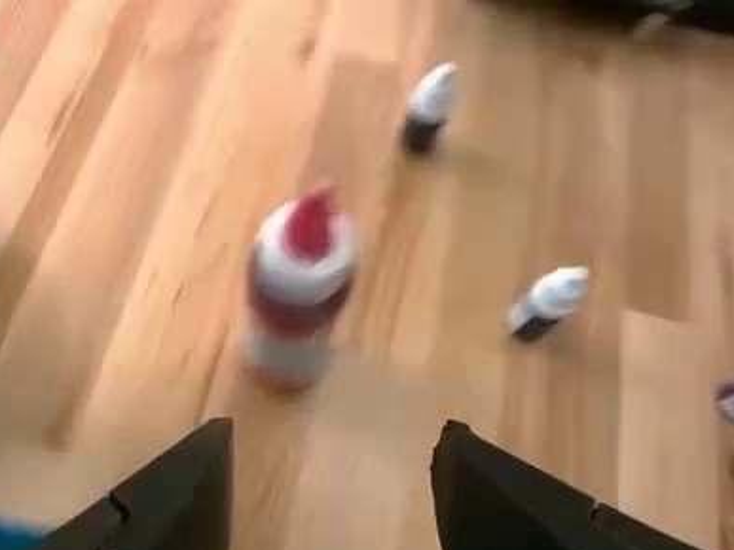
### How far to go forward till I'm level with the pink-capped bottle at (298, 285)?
78 millimeters

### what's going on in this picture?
a blurry view of a wooden surface with a red-tipped bottle and a couple of small white-topped bottles, with black gripper fingers at the bottom edge.

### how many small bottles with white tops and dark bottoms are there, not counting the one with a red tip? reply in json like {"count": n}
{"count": 2}

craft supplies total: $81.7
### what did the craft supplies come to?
$81.7

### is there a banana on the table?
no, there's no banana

